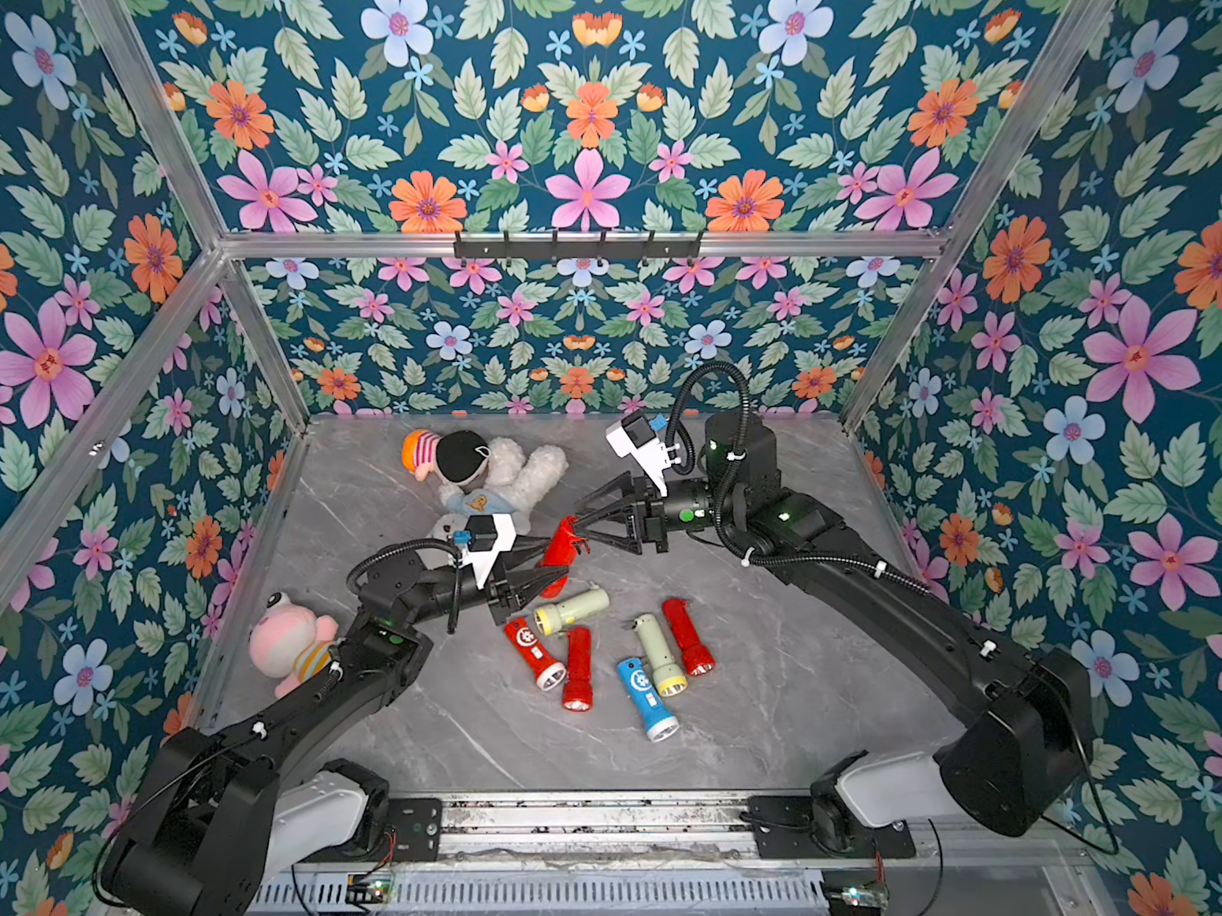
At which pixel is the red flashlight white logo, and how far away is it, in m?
(549, 675), 0.844 m
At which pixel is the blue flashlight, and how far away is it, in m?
(661, 726), 0.795 m
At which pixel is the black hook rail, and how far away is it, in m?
(504, 250), 0.935 m
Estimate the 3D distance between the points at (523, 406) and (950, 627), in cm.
90.6
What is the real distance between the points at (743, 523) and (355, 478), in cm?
80.1
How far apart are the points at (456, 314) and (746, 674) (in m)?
0.787
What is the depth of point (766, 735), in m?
0.833
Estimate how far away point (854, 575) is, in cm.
51.1
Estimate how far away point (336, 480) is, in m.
1.129
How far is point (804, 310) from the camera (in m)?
1.068
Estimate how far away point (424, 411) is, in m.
1.251
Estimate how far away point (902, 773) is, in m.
0.553
